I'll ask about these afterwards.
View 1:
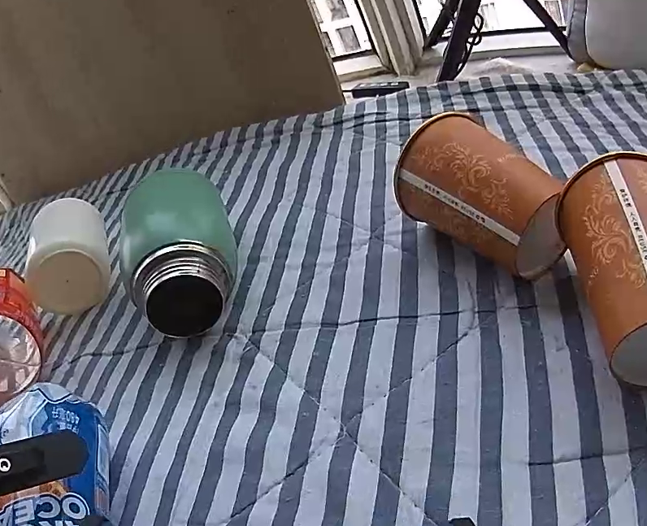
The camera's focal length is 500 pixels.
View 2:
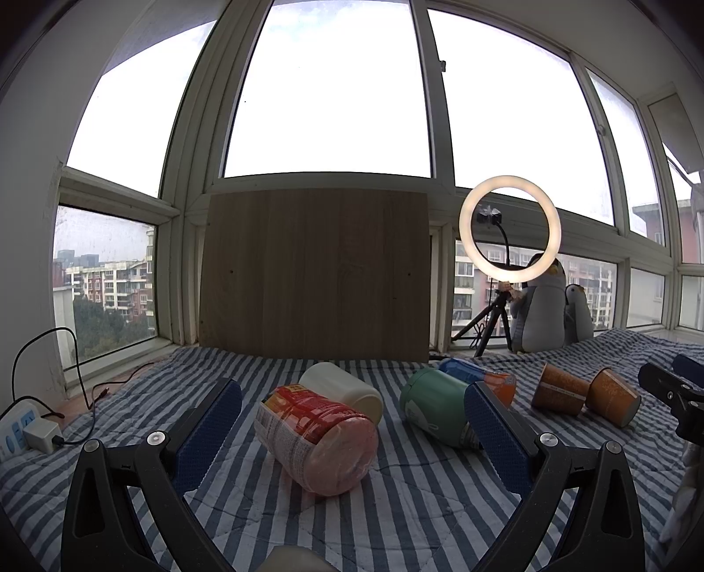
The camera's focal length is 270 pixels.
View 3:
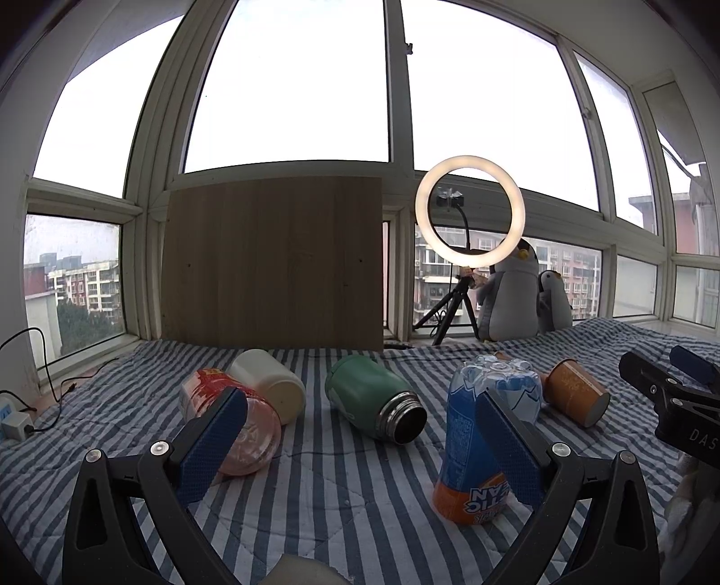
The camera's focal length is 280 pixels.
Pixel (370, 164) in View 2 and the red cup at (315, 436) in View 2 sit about 65.5 centimetres from each other.
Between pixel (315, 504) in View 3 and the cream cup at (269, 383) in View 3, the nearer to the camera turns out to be pixel (315, 504) in View 3.
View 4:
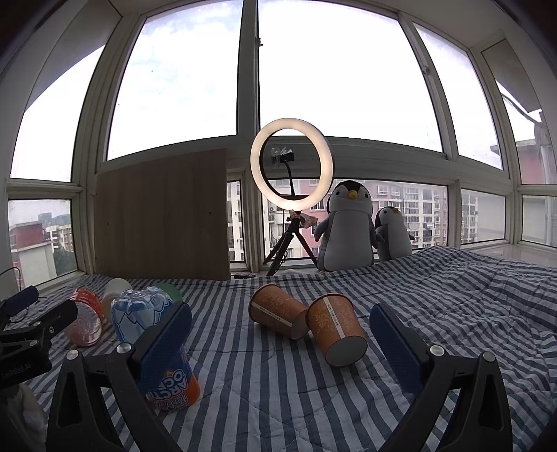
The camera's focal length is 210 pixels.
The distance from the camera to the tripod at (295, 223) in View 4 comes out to 60.7 centimetres.
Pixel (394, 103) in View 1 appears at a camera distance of 47.9 centimetres.
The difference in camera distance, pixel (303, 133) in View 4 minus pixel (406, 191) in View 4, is -27.7 centimetres.
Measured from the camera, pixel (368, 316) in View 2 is 59.1 centimetres away.
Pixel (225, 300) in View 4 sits 44.4 centimetres from the camera.
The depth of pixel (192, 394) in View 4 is 16.4 centimetres.
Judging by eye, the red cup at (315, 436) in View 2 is 17.9 centimetres from the camera.
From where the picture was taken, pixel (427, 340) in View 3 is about 69.1 centimetres away.
